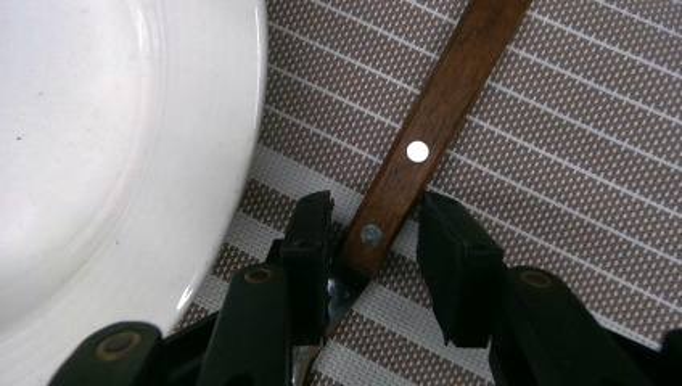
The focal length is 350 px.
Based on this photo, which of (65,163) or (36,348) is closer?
(36,348)

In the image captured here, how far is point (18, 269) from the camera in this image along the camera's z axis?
0.112m

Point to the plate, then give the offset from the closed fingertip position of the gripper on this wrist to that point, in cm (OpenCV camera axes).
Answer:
(103,161), offset (-8.7, -1.7, 0.2)

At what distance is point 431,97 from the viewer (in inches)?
4.14

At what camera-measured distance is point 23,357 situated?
0.093m

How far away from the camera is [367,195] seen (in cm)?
9.2

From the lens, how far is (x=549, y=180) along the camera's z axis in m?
0.113

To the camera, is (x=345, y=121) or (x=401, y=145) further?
(x=345, y=121)

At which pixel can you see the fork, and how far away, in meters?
(427, 121), 0.098 meters

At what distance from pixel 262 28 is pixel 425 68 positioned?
5.8 cm

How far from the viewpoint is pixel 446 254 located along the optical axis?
0.075m

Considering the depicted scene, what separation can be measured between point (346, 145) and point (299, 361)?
71 mm

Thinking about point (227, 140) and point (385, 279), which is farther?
point (385, 279)

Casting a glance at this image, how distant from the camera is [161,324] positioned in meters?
0.084

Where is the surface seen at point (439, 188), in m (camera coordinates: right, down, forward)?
(0.033, -0.001, 0.116)

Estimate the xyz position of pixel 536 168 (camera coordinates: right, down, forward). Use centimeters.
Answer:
(6.4, -0.8, 11.4)

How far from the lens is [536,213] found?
113 mm

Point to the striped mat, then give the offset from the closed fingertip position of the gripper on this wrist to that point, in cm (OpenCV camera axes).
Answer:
(565,161), offset (6.4, -1.7, 0.1)

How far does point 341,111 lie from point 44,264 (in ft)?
0.354

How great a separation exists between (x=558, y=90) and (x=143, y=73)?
134 millimetres
